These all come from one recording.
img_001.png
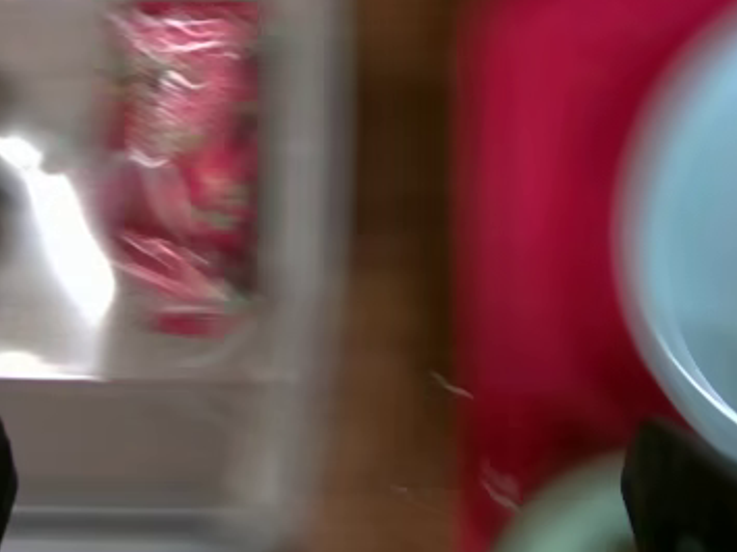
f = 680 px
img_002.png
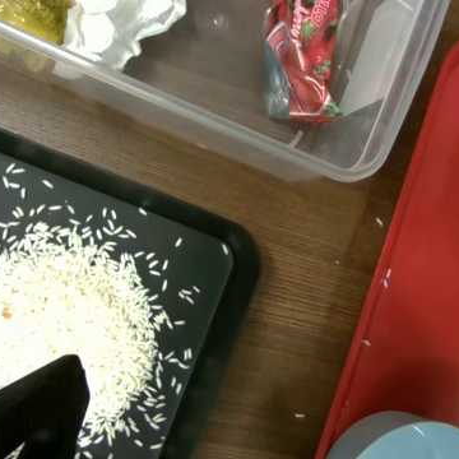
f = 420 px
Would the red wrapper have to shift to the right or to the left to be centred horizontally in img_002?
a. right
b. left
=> b
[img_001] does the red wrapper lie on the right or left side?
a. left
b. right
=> a
